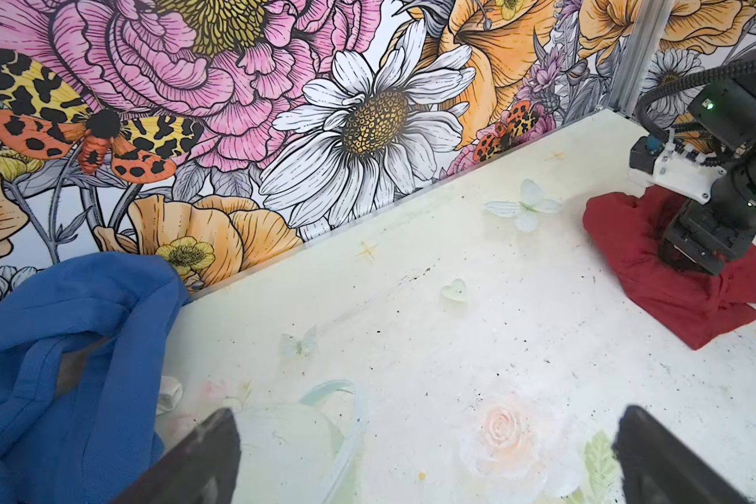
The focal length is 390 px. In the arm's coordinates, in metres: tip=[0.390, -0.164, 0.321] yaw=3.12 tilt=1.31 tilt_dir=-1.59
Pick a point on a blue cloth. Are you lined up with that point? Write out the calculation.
Blue cloth: at (15, 461)
Going straight down, the gripper lands: below the image
Gap right in the image ~ -0.333 m
Gap up in the image ~ 0.073 m
Image right, in the arm's axes = (cos(yaw), sin(yaw)) = (cos(3.12), sin(3.12)) = (-1.000, 0.022)
Image up, in the arm's axes = (-sin(yaw), cos(yaw)) = (-0.022, -1.000)
Move = gap right * image right + gap up * image up = -0.333 * (-1.000, 0.022) + 0.073 * (-0.022, -1.000) = (0.331, -0.080) m
New position = tip + move = (0.390, -0.164) + (0.331, -0.080) = (0.721, -0.244) m
Distance to move = sqrt(0.331**2 + (-0.080)**2) = 0.341 m
Lined up (within 0.02 m)? 0.341 >= 0.02, so no
